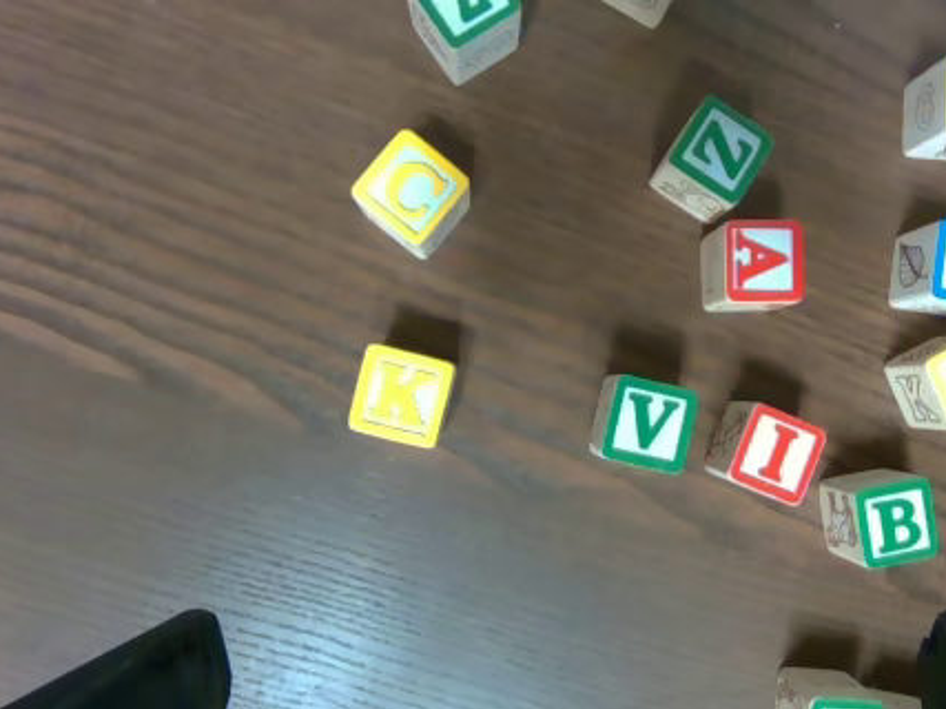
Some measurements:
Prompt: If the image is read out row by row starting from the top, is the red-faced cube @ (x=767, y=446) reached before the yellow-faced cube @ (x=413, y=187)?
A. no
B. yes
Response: A

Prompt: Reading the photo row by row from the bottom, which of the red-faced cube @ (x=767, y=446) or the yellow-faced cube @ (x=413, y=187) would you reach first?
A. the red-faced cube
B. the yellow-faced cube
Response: A

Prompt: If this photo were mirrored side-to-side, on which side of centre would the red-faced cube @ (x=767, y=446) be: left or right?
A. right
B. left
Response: B

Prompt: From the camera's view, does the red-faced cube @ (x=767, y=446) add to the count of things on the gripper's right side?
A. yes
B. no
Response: A

